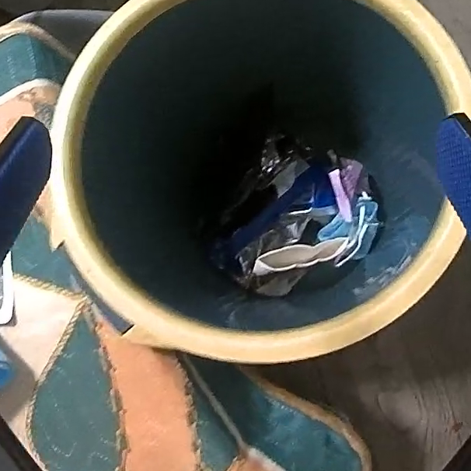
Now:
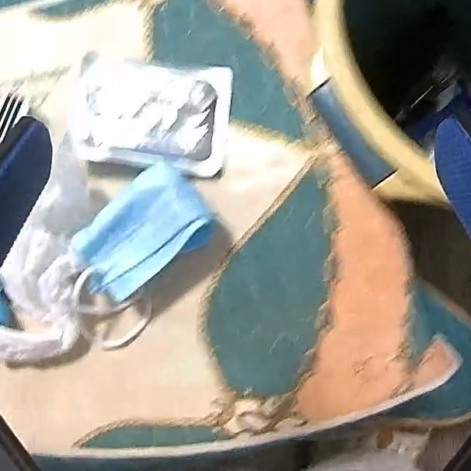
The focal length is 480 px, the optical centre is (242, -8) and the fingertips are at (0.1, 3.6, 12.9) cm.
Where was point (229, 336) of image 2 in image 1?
[54, 453]
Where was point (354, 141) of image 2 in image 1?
[94, 295]
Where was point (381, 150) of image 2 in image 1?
[113, 306]
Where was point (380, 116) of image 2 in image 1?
[110, 273]
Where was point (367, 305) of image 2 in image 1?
[155, 432]
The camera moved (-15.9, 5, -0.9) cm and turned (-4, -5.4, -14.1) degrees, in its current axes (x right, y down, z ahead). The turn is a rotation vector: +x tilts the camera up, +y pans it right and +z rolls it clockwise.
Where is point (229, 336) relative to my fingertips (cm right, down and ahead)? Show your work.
Match in image 1: (54, 453)
Lens distortion: too large to triangulate
Depth by eye ≈ 21.6 cm
Right of the camera ≈ -0.7 cm
Down from the camera ≈ 19.1 cm
From the fingertips = (right, down, depth) - fingertips = (-0.7, 19.1, 21.6) - (0.1, 3.6, 12.9) = (-0.8, 15.5, 8.7) cm
If I closed now, would that point be between the fingertips? no
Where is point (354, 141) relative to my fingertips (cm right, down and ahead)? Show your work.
Match in image 1: (94, 295)
Lens distortion: too large to triangulate
Depth by eye ≈ 24.9 cm
Right of the camera ≈ 6.1 cm
Down from the camera ≈ 8.1 cm
From the fingertips = (right, down, depth) - fingertips = (6.1, 8.1, 24.9) - (0.1, 3.6, 12.9) = (6.0, 4.5, 12.0) cm
If I closed now, would that point be between the fingertips? no
